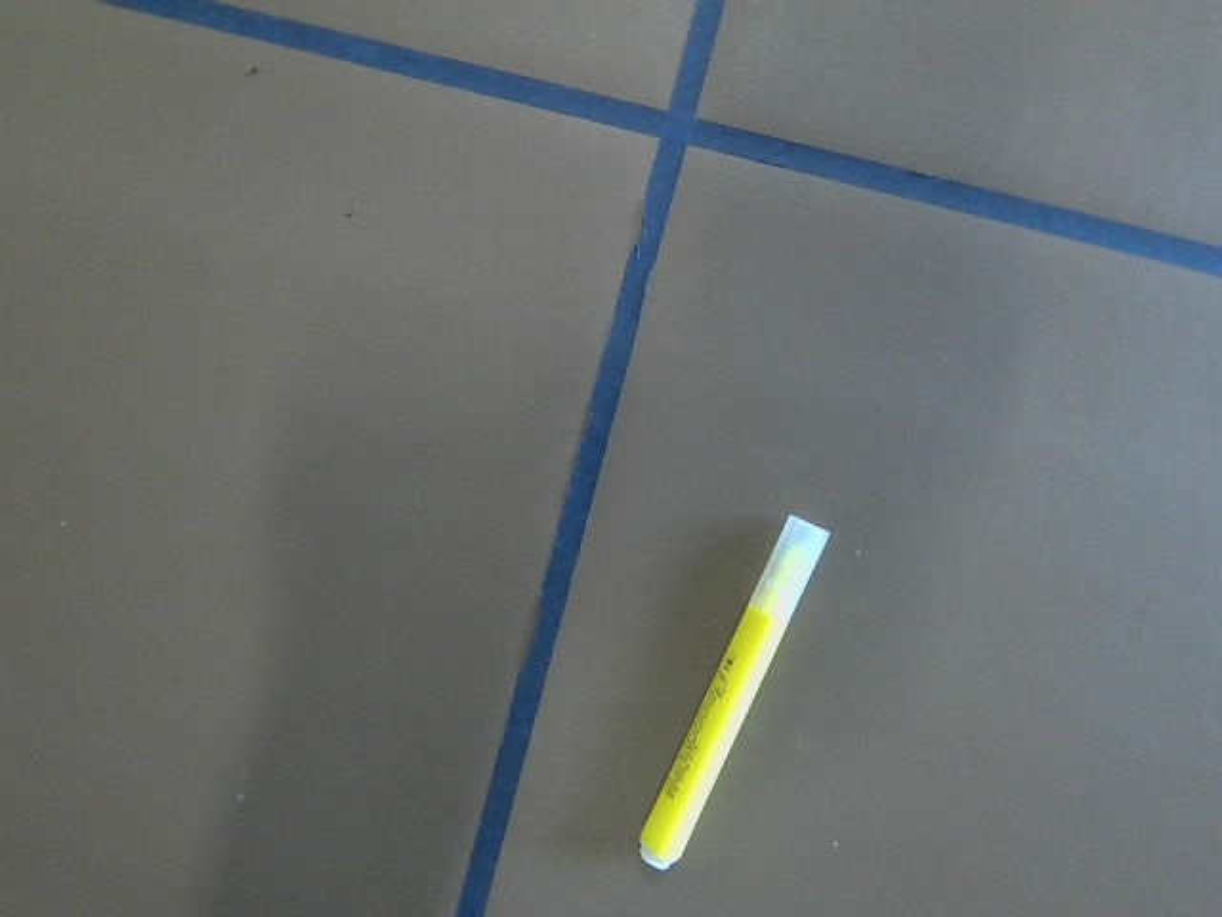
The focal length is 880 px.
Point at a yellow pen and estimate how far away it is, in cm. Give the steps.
Position in the image: (722, 707)
Edges: (652, 863), (809, 523)
Size in pixels = sqrt((809 - 652)^2 + (863 - 523)^2) = 374 px
True size ≈ 13.3 cm
Depth = focal length * true size / size in pixels = 880 * 13.3 / 374 = 31.3 cm
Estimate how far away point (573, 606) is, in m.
0.324
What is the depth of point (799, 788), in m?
0.321
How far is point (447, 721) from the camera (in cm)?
32.4
